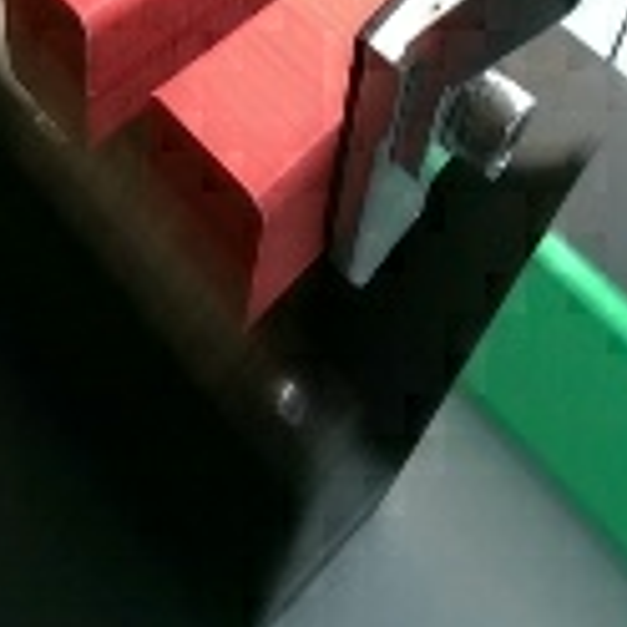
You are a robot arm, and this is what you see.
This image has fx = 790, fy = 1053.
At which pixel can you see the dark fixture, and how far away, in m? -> (83, 346), 0.108 m
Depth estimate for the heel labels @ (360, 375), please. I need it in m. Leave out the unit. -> not in frame
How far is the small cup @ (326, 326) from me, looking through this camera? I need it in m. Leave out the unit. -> not in frame
